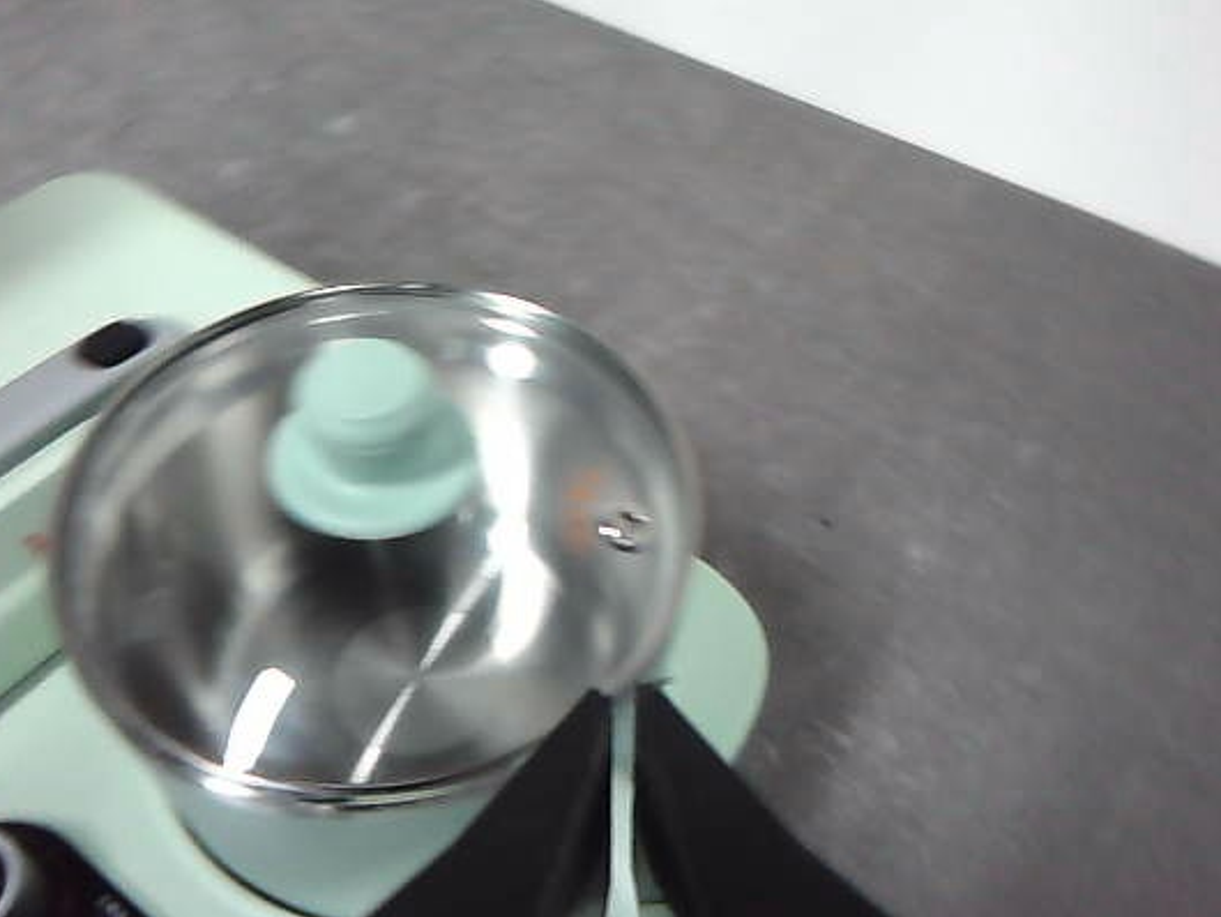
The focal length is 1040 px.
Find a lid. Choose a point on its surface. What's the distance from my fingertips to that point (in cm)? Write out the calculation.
Where the fingertips would meet: at (625, 723), depth ≈ 12.3 cm
Lid: at (385, 521), depth ≈ 23.6 cm
Ahead = object depth - fingertip depth = 23.6 - 12.3 = 11.3 cm
Right of the fingertips ≈ -5.4 cm
Down from the fingertips ≈ -1.9 cm
Total distance = sqrt(ahead^2 + right^2 + down^2) = sqrt(11.3^2 + (-5.4)^2 + (-1.9)^2) = 12.7 cm
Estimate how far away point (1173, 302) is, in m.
0.561
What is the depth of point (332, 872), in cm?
25.2
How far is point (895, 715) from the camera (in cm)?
39.3
